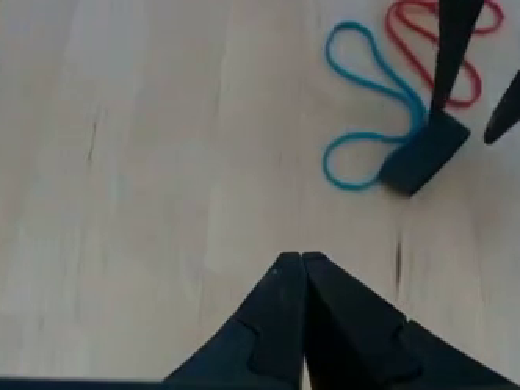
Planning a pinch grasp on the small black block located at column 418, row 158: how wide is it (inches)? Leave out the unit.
0.9

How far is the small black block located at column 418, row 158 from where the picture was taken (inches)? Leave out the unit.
10.8

